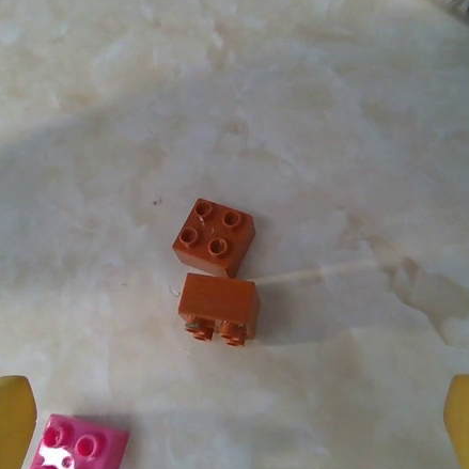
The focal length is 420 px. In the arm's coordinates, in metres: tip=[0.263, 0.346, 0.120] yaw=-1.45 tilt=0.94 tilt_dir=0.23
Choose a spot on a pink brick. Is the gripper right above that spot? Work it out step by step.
Pink brick: pixel (80, 453)
Spot straight below the gripper: (274, 428)
Error right in the picture ~ -0.079 m
Error up in the picture ~ -0.011 m
Picture right, in the arm's axes = (cos(yaw), sin(yaw)) = (cos(-1.45), sin(-1.45)) = (0.121, -0.993)
Picture up, in the arm's axes = (-sin(yaw), cos(yaw)) = (0.993, 0.121)
Move = error right * picture right + error up * picture up = -0.079 * (0.121, -0.993) + (-0.011) * (0.993, 0.121) = (-0.020, 0.077) m
Goal = tip + move = (0.263, 0.346) + (-0.020, 0.077) = (0.243, 0.423) m
Length of the move = sqrt((-0.020)**2 + 0.077**2) = 0.080 m
Lined up (within 0.02 m)? 0.080 >= 0.02, so no
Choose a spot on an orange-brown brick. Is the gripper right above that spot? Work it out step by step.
Orange-brown brick: pixel (215, 303)
Spot straight below the gripper: (274, 428)
Error right in the picture ~ -0.021 m
Error up in the picture ~ 0.048 m
Picture right, in the arm's axes = (cos(yaw), sin(yaw)) = (cos(-1.45), sin(-1.45)) = (0.121, -0.993)
Picture up, in the arm's axes = (-sin(yaw), cos(yaw)) = (0.993, 0.121)
Move = error right * picture right + error up * picture up = -0.021 * (0.121, -0.993) + 0.048 * (0.993, 0.121) = (0.045, 0.027) m
Goal = tip + move = (0.263, 0.346) + (0.045, 0.027) = (0.308, 0.373) m
Length of the move = sqrt(0.045**2 + 0.027**2) = 0.052 m
Lined up (within 0.02 m)? 0.052 >= 0.02, so no
